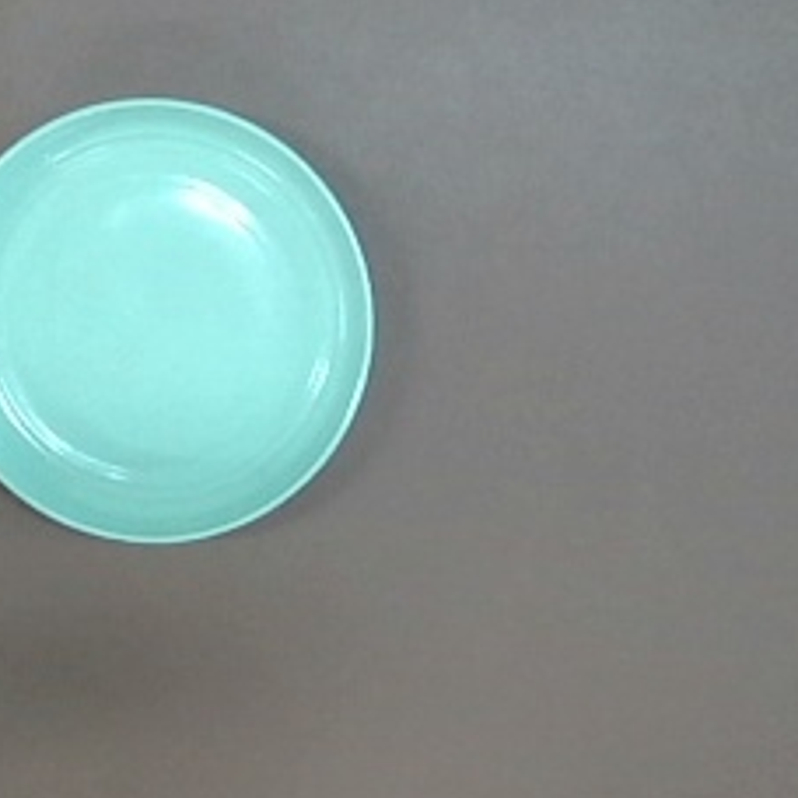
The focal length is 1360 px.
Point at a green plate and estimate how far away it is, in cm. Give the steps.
Position in the image: (152, 306)
Opposite edges: (152, 103), (152, 540)
Size in pixels = 540 - 103 = 437 px
True size ≈ 19.7 cm
Distance from the camera = focal length · true size / size in pixels = 1360 · 19.7 / 437 = 61.3 cm
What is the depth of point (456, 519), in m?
0.646
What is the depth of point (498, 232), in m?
0.621
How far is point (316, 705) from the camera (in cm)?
66.4
